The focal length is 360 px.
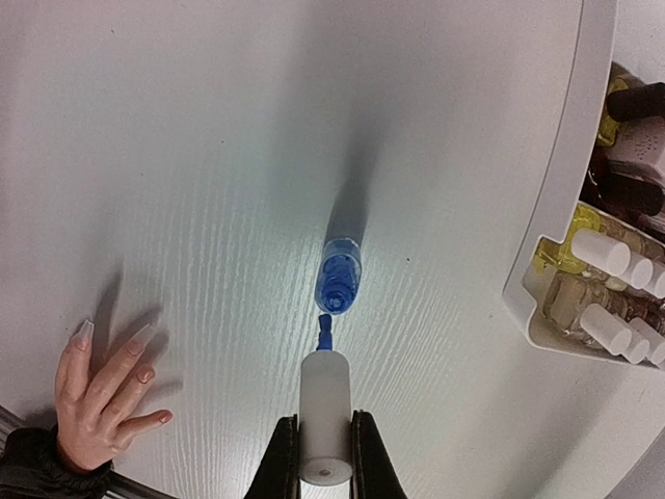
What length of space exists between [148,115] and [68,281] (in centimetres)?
14.0

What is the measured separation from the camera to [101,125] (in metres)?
0.18

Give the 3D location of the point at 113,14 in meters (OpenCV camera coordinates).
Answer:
(-0.133, -0.148, 0.163)

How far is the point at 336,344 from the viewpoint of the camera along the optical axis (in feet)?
0.71

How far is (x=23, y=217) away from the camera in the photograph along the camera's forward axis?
8.16 inches

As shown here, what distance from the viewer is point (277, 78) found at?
17.3cm

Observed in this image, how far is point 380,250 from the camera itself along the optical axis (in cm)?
19.7

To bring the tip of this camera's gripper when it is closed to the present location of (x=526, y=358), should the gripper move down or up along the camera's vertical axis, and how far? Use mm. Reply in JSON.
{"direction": "down", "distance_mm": 22}

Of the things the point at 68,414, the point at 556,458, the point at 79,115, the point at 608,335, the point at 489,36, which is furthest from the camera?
the point at 556,458

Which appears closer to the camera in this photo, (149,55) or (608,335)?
(608,335)

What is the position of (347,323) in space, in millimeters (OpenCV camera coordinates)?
(14, 44, 212)

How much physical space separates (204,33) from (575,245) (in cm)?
22.6

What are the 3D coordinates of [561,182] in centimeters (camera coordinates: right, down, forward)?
(12.6, -3.6, 16.0)

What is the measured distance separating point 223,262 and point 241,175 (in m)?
0.05

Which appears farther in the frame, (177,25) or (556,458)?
(556,458)

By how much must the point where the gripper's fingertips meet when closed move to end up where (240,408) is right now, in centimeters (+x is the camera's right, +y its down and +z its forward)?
(-6.1, 6.3, 14.5)

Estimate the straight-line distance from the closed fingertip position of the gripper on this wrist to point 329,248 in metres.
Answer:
0.10

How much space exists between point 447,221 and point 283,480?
16.1 centimetres

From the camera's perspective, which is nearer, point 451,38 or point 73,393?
point 451,38

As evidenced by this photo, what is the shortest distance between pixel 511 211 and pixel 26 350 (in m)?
0.41

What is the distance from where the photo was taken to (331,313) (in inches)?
6.19

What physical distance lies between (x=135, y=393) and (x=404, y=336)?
0.18m

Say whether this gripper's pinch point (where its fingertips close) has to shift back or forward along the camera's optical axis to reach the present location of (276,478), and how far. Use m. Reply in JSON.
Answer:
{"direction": "back", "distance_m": 0.030}

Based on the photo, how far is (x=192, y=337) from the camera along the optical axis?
0.22 m

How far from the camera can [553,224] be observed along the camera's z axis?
16.2 cm

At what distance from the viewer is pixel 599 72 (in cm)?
13.0

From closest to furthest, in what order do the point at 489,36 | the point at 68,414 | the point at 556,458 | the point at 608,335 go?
the point at 608,335 < the point at 489,36 < the point at 68,414 < the point at 556,458
